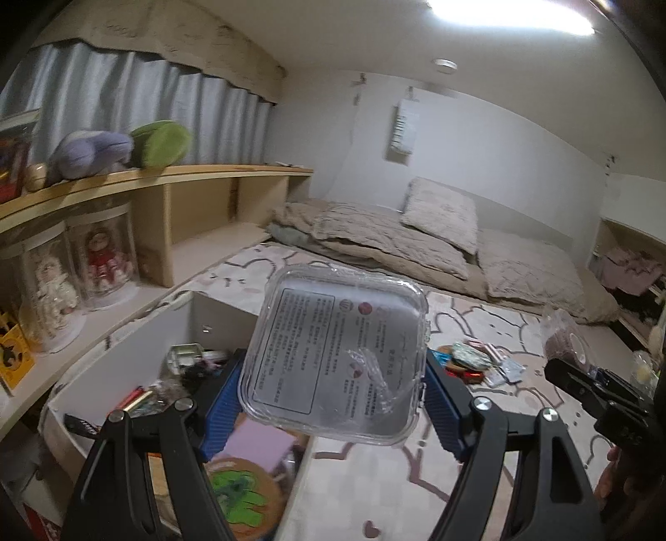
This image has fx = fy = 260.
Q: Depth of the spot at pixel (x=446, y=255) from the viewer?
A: 99.4 centimeters.
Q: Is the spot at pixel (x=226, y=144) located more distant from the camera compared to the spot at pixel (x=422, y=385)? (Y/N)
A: Y.
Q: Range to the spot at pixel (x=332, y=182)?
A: 134.9 centimeters.
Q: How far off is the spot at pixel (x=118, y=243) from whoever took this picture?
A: 42.8 centimeters.
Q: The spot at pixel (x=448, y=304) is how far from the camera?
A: 83.2 centimeters.
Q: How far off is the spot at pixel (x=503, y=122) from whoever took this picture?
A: 95.2 centimeters.
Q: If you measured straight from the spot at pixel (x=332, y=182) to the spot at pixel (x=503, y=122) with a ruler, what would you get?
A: 108.0 centimeters.
